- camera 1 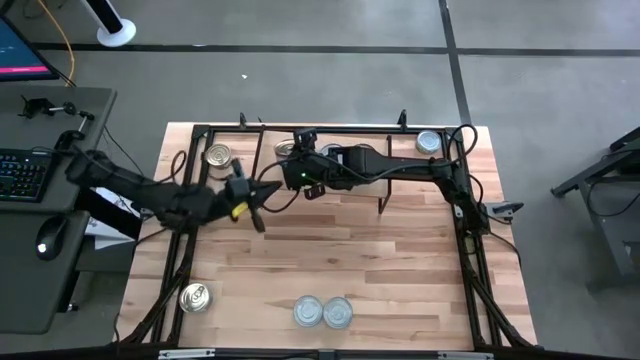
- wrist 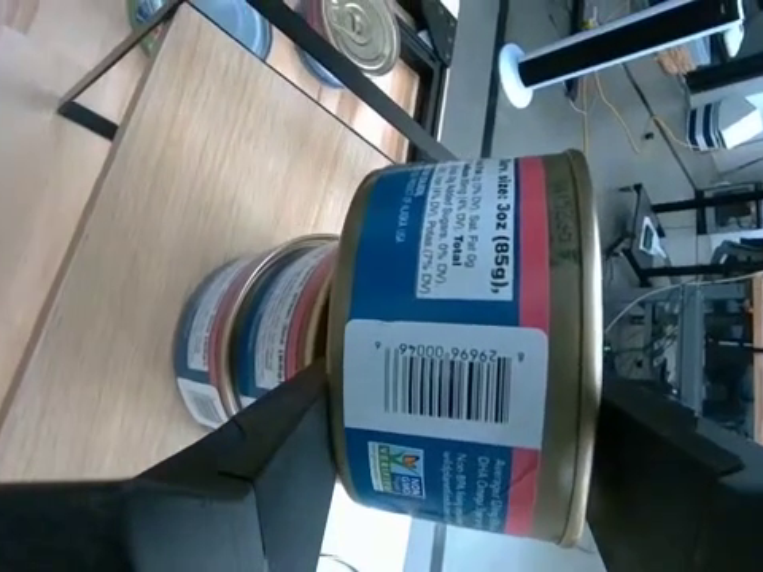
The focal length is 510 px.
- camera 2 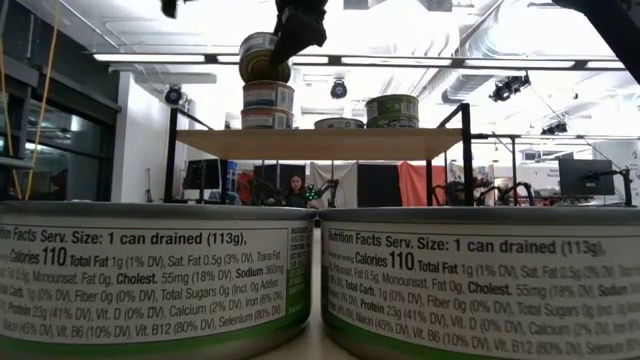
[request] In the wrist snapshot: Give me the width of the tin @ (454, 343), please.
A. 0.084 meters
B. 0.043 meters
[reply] B
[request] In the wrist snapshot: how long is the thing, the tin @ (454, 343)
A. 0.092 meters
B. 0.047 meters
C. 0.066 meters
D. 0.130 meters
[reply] C
